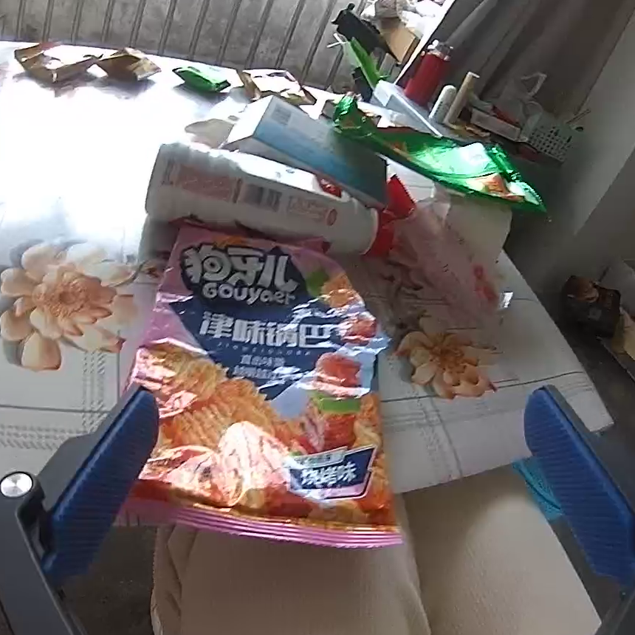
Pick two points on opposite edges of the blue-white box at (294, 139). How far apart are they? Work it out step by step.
Physical size ≈ 14.6 cm
Edge pixels: (239, 118), (387, 176)
Size in pixels = sqrt((387 - 239)^2 + (176 - 118)^2) = 159 px
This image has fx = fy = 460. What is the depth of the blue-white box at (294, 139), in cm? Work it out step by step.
Depth = focal length * physical size / size in pixels = 460 * 14.6 / 159 = 42.2 cm
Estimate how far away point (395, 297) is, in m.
0.38
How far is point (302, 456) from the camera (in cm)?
21.3
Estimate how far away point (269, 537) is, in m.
0.17
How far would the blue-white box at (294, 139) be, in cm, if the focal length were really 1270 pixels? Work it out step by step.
Depth = focal length * physical size / size in pixels = 1270 * 14.6 / 159 = 116.6 cm
